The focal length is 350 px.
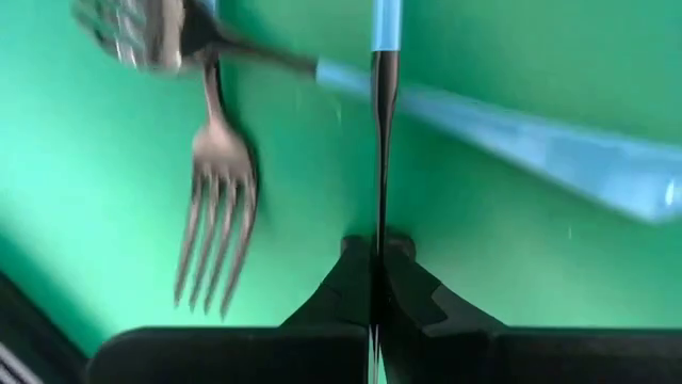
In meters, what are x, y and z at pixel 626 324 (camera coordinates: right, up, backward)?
(0.076, -0.035, -0.092)

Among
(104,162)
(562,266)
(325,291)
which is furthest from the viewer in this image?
(104,162)

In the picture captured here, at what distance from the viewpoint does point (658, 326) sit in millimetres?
90

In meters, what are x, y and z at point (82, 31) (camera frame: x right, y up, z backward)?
(-0.074, 0.046, -0.097)

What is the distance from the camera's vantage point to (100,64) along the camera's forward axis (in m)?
0.100

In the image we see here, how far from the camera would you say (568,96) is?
0.076 m

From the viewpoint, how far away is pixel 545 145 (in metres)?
0.079

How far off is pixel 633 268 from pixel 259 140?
0.103 meters

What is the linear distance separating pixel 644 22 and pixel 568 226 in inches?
1.82

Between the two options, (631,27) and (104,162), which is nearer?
(631,27)

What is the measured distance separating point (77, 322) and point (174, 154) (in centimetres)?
10.0

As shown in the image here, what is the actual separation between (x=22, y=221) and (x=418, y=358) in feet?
0.505

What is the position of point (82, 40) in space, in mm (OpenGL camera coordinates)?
(-75, 45, -98)

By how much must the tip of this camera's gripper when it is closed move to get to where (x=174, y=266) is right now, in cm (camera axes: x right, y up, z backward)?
(-7.0, -0.6, -1.1)

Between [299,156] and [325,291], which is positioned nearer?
[325,291]

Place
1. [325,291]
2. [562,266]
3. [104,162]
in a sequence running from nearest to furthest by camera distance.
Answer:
[325,291]
[562,266]
[104,162]

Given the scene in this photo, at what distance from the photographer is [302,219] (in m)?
0.102

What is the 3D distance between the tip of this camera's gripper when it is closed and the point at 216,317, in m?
0.064

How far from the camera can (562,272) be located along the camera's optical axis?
9.1 centimetres

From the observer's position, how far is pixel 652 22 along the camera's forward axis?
6.9 cm

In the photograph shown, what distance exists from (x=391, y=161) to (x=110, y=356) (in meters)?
0.071

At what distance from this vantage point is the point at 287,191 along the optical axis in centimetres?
10.0

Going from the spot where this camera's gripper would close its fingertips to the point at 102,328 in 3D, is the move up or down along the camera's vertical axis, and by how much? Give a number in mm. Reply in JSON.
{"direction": "down", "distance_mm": 37}

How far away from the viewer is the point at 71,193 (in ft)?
0.395

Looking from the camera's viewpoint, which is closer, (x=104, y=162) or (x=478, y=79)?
(x=478, y=79)

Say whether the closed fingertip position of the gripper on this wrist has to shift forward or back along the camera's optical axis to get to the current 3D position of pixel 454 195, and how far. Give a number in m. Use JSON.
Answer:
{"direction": "back", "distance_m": 0.020}

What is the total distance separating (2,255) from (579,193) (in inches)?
8.17
